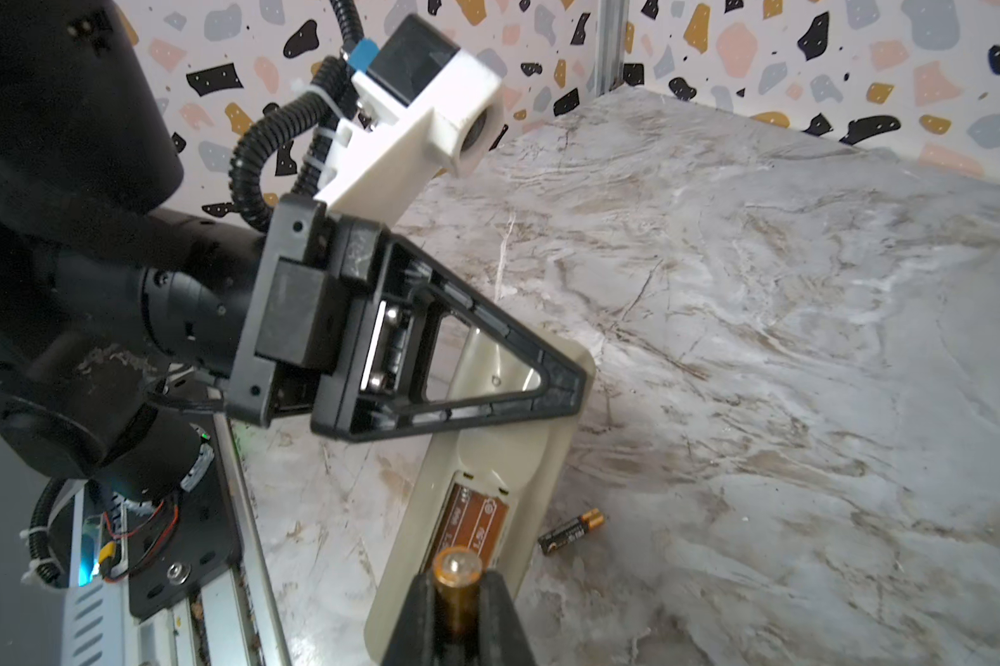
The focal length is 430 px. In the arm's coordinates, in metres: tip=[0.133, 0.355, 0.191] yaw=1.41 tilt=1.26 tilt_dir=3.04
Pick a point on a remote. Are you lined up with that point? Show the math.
Remote: at (517, 461)
Where the gripper would land if lowered straight down: (451, 594)
Error right in the picture ≈ 0.017 m
Error up in the picture ≈ 0.049 m
Picture right, in the arm's axes = (cos(yaw), sin(yaw)) = (cos(1.41), sin(1.41)) = (0.160, 0.987)
Picture up, in the arm's axes = (-sin(yaw), cos(yaw)) = (-0.987, 0.160)
Move = error right · picture right + error up · picture up = 0.017 · (0.160, 0.987) + 0.049 · (-0.987, 0.160) = (-0.046, 0.025) m
New position = tip + move = (0.133, 0.355) + (-0.046, 0.025) = (0.087, 0.380) m
Distance to move = √((-0.046)² + 0.025²) = 0.052 m
Lined up (within 0.02 m)? 0.052 ≥ 0.02, so no
